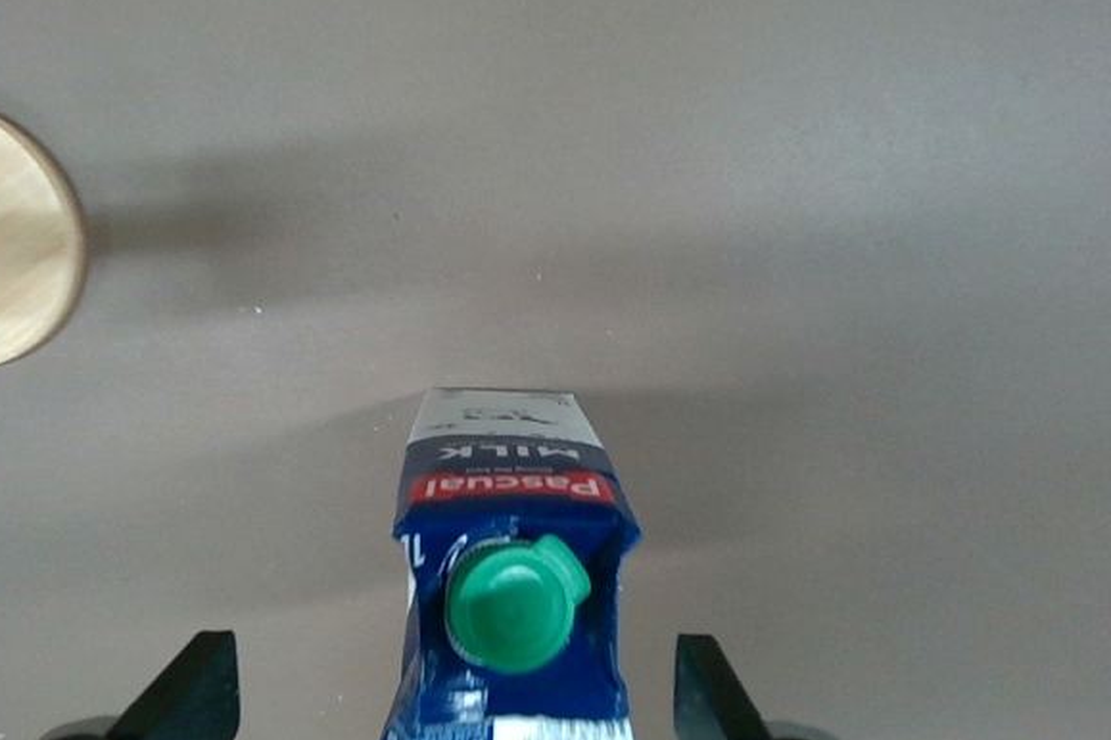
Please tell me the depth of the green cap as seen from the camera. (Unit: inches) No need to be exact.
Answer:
7 inches
